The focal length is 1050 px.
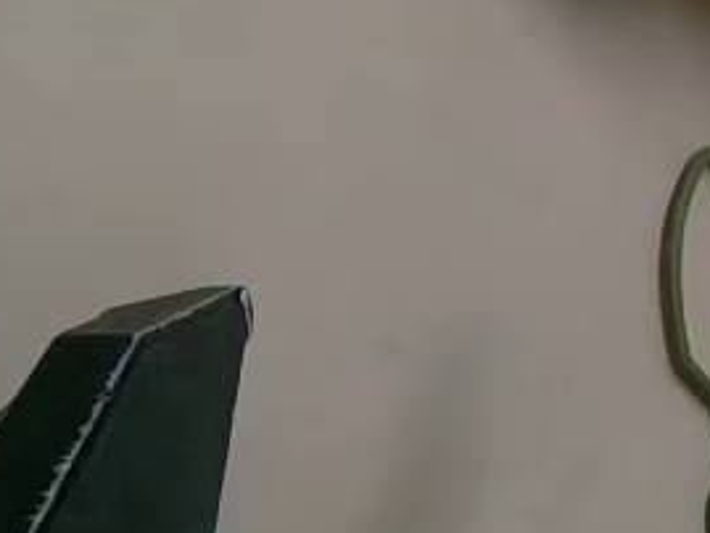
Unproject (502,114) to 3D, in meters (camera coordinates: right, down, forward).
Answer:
(0.031, -0.032, 0.218)

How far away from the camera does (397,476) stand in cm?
18.6

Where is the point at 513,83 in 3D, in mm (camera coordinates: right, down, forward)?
(34, -39, 221)

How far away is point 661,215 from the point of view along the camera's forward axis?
24.0cm

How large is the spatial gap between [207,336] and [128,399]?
0.066 ft

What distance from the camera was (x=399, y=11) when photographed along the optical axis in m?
0.207

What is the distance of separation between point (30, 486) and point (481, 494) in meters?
0.140

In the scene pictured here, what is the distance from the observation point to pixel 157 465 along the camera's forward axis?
77 millimetres

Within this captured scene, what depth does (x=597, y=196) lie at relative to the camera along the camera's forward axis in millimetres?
229

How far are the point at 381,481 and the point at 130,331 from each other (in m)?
0.111

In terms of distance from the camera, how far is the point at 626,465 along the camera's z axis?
21.7 cm

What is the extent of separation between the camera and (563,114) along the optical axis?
0.228m

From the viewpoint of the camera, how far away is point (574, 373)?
0.703 ft

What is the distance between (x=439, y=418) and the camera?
0.634 feet

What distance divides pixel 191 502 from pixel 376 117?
12.4cm

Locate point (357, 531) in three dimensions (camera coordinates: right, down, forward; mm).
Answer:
(1, 45, 179)

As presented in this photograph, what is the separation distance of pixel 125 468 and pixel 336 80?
133 millimetres
